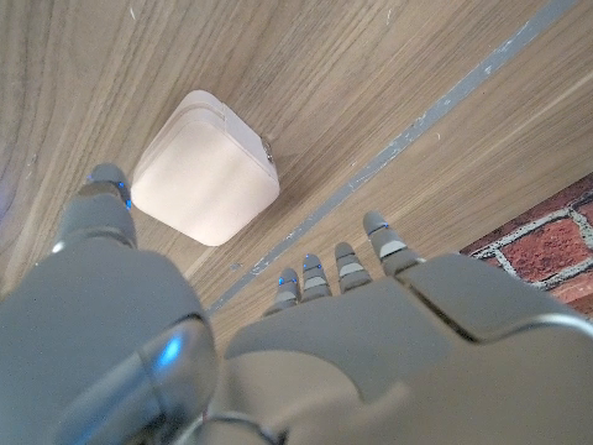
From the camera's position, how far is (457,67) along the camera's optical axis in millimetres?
255

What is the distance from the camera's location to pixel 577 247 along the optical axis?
38.7 cm

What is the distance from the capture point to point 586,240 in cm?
38.4

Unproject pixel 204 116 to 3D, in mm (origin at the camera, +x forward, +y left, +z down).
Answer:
(188, 65, -67)

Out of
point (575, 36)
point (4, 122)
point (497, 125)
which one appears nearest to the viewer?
point (4, 122)

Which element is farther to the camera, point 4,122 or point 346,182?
point 346,182

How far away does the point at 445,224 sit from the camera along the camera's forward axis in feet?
1.360

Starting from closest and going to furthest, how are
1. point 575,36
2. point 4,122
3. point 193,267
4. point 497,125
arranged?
point 4,122 < point 575,36 < point 497,125 < point 193,267

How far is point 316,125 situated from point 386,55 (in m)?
0.073

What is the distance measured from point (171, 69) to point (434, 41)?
0.207m

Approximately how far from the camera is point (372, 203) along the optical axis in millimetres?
350

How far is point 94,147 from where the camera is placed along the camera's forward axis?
0.222 m

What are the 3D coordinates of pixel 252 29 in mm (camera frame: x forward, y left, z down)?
(196, 32, -126)

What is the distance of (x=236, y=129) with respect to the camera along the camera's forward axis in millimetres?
215

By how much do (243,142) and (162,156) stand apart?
0.061 m

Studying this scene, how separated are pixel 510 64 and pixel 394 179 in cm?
13.0

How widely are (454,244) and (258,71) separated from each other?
39.5 cm

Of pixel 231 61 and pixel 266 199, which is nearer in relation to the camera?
pixel 231 61

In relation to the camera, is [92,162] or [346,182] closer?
[92,162]

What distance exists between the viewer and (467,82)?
0.874ft

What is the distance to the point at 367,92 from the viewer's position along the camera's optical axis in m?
0.249

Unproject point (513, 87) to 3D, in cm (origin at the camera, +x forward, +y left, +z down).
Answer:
(28.2, -20.3, -11.7)

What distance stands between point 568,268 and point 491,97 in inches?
9.94
